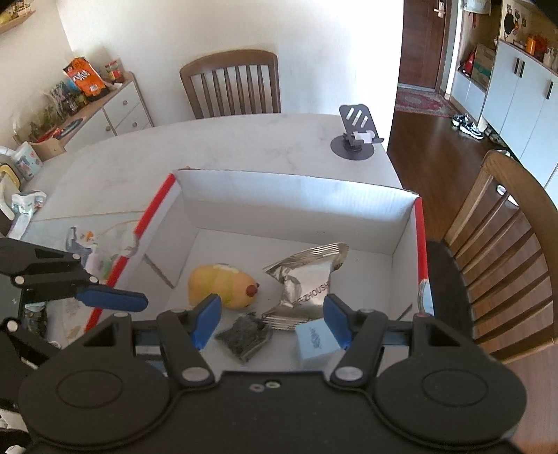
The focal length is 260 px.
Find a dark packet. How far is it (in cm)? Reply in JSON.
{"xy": [246, 336], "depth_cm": 24.0}
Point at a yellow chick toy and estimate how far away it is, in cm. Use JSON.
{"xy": [221, 286], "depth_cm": 26.4}
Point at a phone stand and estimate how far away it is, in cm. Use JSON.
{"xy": [355, 140], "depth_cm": 38.6}
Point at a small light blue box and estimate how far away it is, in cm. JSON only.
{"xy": [315, 340], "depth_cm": 19.4}
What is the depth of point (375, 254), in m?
0.314
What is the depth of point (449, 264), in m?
0.616
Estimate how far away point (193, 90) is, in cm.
104.0
